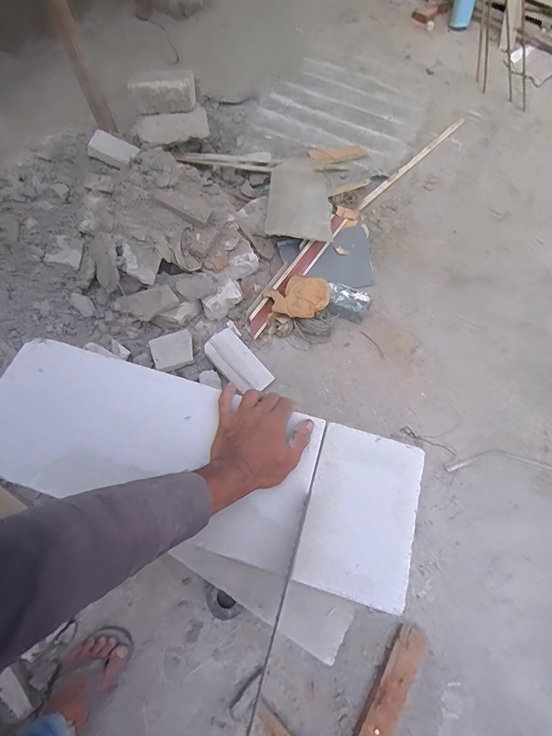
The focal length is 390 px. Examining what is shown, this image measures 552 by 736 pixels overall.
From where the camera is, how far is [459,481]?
0.984 metres

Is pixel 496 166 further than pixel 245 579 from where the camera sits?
Yes

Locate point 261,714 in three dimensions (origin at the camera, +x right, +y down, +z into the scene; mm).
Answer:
(-30, 714, 805)

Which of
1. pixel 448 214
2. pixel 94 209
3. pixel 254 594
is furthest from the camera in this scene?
pixel 448 214

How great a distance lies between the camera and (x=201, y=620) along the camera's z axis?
2.846 ft

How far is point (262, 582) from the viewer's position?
0.539m

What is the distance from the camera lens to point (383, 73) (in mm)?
1604

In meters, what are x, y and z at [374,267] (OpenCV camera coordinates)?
(0.309, -0.315, 1.229)

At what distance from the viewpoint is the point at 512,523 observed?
3.084ft

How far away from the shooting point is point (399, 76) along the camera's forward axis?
1613 mm

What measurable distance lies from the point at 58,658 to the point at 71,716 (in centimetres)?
11.4

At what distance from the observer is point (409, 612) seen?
2.870ft

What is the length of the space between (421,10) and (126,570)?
8.126ft

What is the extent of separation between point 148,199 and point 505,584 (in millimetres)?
1290

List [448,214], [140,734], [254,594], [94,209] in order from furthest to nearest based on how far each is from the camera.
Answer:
[448,214] > [94,209] > [140,734] > [254,594]

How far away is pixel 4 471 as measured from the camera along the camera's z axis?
1.671 ft

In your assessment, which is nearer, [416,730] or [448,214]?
[416,730]

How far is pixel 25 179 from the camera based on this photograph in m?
1.176

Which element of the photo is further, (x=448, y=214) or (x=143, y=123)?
(x=448, y=214)

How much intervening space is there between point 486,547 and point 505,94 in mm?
1706

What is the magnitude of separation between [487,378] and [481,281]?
13.15 inches

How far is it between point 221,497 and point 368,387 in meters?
0.755

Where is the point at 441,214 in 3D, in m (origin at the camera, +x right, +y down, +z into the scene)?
(0.569, -0.527, 1.341)
